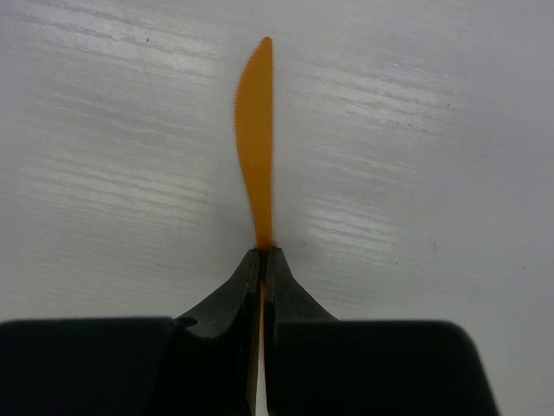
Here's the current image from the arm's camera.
Judge whether the spot at <18, 213> lies more than 7 cm away from the camera. Return a boolean. Answer: True
how far away is the spot at <84, 109> from the camera in this shot Answer: 12.2 cm
is the spot at <452, 175> further away than 20 cm from cam
Return a boolean. Answer: False
How much distance lies between the spot at <13, 266> and the spot at <65, 155>, point to point? Answer: 5.7 cm
The spot at <65, 155> — depth? Answer: 12.7 cm
